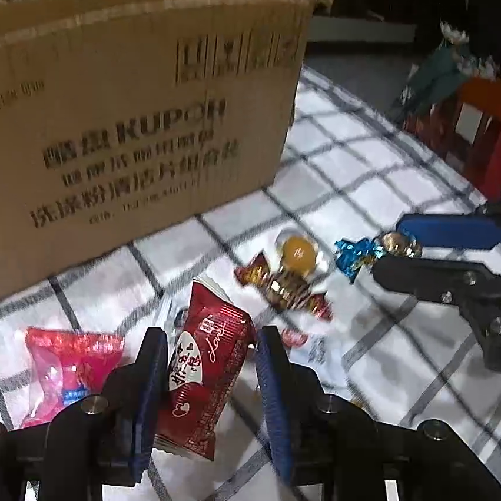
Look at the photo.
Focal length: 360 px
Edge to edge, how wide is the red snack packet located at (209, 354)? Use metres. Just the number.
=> 0.022
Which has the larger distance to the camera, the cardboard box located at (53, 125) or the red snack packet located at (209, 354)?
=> cardboard box
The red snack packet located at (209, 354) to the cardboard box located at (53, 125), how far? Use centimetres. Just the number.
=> 11.8
